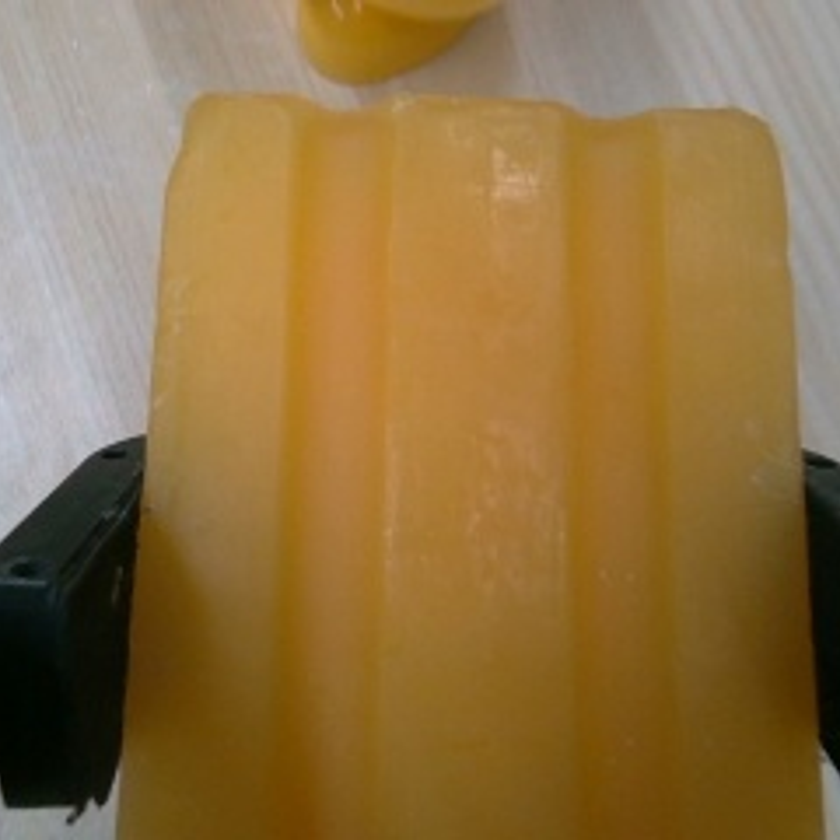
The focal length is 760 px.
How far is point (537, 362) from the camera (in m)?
0.077
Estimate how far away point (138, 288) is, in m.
0.164
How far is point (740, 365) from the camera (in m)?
0.078
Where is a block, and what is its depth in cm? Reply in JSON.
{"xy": [477, 474], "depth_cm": 7.5}
